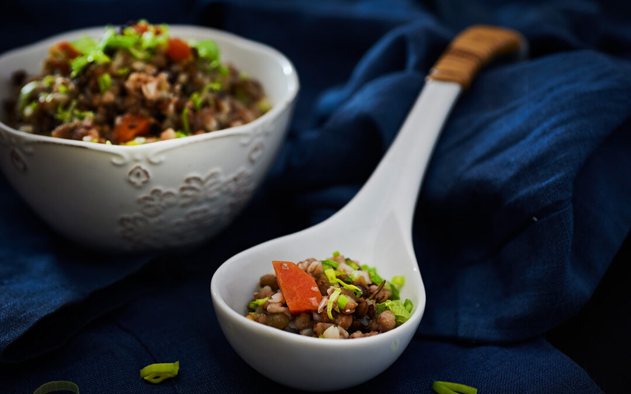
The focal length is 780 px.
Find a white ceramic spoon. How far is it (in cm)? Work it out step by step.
Pixel: (357, 240)
Edges: (269, 376), (496, 28)
Apparent size = √((496 - 269)² + (376 - 28)²) = 415 px
True size ≈ 15.9 cm
Distance = focal length · true size / apparent size = 780 · 15.9 / 415 = 29.9 cm
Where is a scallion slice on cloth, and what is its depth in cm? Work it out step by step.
Pixel: (452, 387)
Edges: (432, 386), (477, 391)
Apparent size = √((477 - 432)² + (391 - 386)²) = 45 px
True size ≈ 1.5 cm
Distance = focal length · true size / apparent size = 780 · 1.5 / 45 = 26.0 cm
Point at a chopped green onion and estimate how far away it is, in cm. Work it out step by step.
Pixel: (56, 387)
Edges: (33, 392), (77, 386)
Apparent size = √((77 - 33)² + (392 - 386)²) = 44 px
True size ≈ 1.5 cm
Distance = focal length · true size / apparent size = 780 · 1.5 / 44 = 26.6 cm
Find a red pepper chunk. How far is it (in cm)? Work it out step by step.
Pixel: (297, 288)
Edges: (278, 261), (314, 310)
Apparent size = √((314 - 278)² + (310 - 261)²) = 61 px
True size ≈ 2.0 cm
Distance = focal length · true size / apparent size = 780 · 2.0 / 61 = 25.6 cm
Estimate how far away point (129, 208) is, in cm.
29.0
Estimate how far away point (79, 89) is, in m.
0.310
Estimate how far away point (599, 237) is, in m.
0.292
